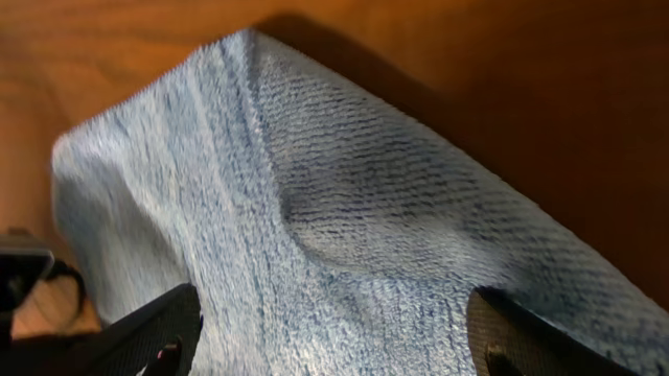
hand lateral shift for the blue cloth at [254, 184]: left 0.03 m
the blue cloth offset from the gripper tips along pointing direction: 0.04 m
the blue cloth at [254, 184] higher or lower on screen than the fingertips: higher
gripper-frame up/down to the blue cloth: up 0.02 m
